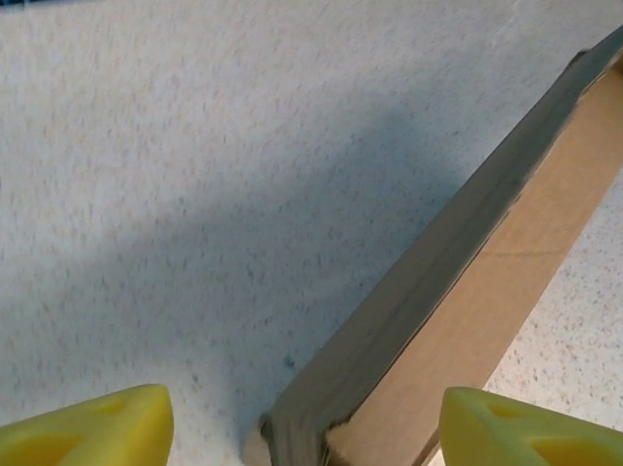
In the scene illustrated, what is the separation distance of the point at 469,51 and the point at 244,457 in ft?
1.574

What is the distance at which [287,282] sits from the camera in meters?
0.341

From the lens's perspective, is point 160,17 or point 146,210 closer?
point 146,210

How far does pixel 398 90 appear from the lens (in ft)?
1.536

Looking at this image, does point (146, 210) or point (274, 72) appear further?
point (274, 72)

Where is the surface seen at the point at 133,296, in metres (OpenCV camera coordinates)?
(-0.126, 0.045, 0.314)

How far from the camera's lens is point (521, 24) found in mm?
568

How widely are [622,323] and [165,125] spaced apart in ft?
1.381

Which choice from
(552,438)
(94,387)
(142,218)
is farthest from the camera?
(142,218)

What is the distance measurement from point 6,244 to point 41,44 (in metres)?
0.211

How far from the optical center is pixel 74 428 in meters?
0.069

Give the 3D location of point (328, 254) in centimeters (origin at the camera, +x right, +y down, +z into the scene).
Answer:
(1.4, 1.7, 36.0)

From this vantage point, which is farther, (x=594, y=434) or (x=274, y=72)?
(x=274, y=72)

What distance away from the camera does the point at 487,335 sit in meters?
0.167

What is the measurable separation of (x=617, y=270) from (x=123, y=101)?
46.3cm

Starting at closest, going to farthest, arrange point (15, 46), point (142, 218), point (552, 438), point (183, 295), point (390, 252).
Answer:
point (552, 438)
point (183, 295)
point (142, 218)
point (390, 252)
point (15, 46)

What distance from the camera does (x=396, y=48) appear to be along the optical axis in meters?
0.503

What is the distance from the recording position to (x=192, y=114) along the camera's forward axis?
40.5cm

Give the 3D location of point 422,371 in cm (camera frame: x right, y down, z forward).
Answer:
(3.8, 4.7, 15.3)

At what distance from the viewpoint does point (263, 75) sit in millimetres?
445

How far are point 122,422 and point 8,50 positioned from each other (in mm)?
459

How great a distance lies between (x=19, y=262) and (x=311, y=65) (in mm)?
321

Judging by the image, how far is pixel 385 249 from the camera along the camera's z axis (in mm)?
371
